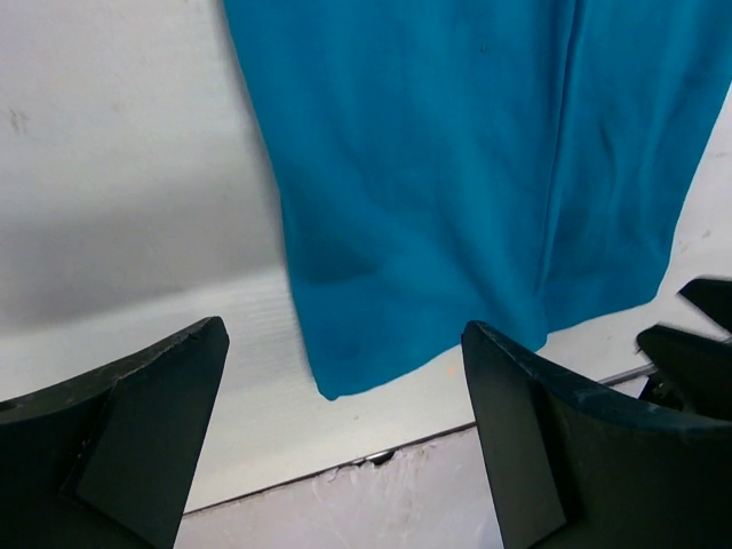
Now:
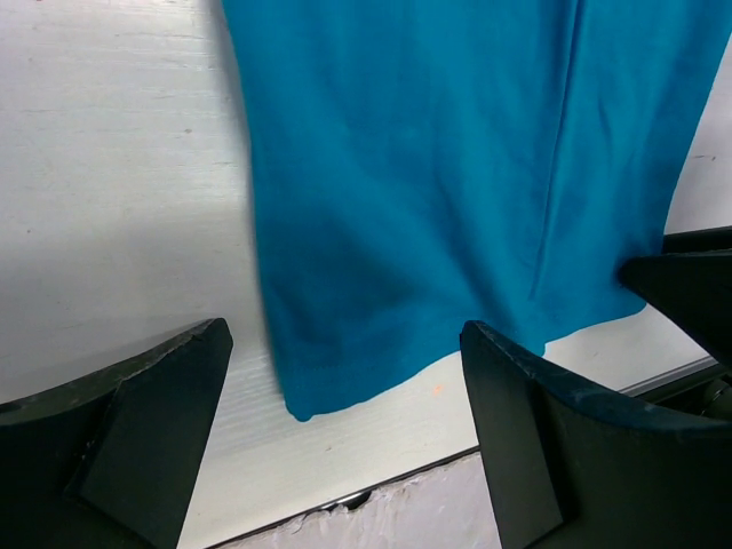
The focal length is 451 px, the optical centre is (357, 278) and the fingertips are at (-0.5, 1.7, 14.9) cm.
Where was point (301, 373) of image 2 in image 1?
[328, 363]
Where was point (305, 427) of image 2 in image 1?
[335, 403]
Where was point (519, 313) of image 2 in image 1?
[522, 313]
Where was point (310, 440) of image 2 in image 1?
[340, 412]
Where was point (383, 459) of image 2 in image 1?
[404, 426]
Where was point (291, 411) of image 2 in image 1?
[321, 391]
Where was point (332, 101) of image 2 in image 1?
[343, 154]
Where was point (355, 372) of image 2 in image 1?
[373, 362]
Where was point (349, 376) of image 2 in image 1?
[368, 365]
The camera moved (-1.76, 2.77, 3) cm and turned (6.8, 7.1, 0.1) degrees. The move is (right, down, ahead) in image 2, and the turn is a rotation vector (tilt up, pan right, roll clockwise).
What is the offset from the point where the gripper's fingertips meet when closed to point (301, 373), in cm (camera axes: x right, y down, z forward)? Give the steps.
In image 1: (328, 363)
Lens distortion: small
Without the rotation = (328, 363) rotated by (-6.8, -7.1, -0.1) degrees = (270, 422)
Shift in y = 422 - 373 = 49 px
Pixels from centre = 422 - 278 = 144 px
Depth = (focal length * move down - pixels from centre * move ahead) / shift = (451 * 2.77 - 144 * 3) / 49 = (1249.27 - 432) / 49 = 817.27 / 49 = 16.7 cm
Right of the camera = (x - centre x) * depth / focal length = (301 - 357) * 16.7 / 451 = -2.1 cm
Down from the camera = (y - centre y) * depth / focal length = (373 - 278) * 16.7 / 451 = 3.5 cm
Offset = (right, down, depth) - fingertips = (-2.1, 3.5, 16.7) - (-0.5, 1.7, 14.9) = (-1.6, 1.8, 1.8) cm
Is that point where the fingertips would close? no
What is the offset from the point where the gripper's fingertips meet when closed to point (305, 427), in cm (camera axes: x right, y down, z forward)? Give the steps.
In image 1: (335, 403)
Lens distortion: small
Without the rotation = (335, 403) rotated by (-6.8, -7.1, -0.1) degrees = (276, 465)
Shift in y = 465 - 427 = 38 px
Pixels from centre = 465 - 278 = 187 px
Depth = (focal length * move down - pixels from centre * move ahead) / shift = (451 * 2.77 - 187 * 3) / 38 = (1249.27 - 561) / 38 = 688.27 / 38 = 18.1 cm
Right of the camera = (x - centre x) * depth / focal length = (305 - 357) * 18.1 / 451 = -2.1 cm
Down from the camera = (y - centre y) * depth / focal length = (427 - 278) * 18.1 / 451 = 6.0 cm
Offset = (right, down, depth) - fingertips = (-2.1, 6.0, 18.1) - (-0.5, 1.7, 14.9) = (-1.6, 4.3, 3.2) cm
Is that point where the fingertips would close? no
